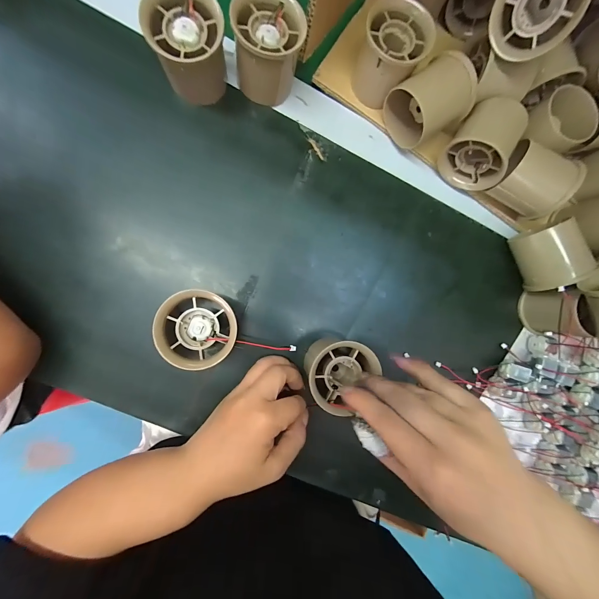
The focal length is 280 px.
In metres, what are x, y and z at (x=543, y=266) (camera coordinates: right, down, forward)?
(0.219, -0.030, 0.248)

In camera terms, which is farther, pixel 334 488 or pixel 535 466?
pixel 535 466

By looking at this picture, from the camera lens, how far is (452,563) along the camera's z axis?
0.810 ft

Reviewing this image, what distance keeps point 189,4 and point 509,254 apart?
0.34m

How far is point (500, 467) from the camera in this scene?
14.3 centimetres

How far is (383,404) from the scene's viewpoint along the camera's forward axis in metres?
0.17

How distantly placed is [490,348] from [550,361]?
0.153ft

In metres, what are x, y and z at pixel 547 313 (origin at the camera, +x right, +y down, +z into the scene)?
(0.230, 0.013, 0.256)

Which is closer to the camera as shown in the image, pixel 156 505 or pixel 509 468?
pixel 509 468

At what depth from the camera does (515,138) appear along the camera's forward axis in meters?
0.23

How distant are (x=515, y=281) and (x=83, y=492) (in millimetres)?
422

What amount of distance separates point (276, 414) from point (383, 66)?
283 millimetres

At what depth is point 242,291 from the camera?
9.74 inches

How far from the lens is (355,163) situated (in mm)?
264

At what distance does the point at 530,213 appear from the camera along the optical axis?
0.853 ft

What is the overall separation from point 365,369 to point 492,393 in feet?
0.50

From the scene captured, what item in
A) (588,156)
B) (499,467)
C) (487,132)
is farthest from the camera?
(588,156)

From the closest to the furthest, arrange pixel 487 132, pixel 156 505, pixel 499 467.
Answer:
pixel 499 467, pixel 156 505, pixel 487 132

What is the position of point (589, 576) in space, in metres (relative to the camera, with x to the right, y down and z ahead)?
(0.160, 0.153, 0.153)

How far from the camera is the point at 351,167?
10.38 inches

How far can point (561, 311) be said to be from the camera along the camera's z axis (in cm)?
24.3

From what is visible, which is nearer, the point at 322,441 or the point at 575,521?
the point at 575,521

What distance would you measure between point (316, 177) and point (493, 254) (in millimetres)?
197
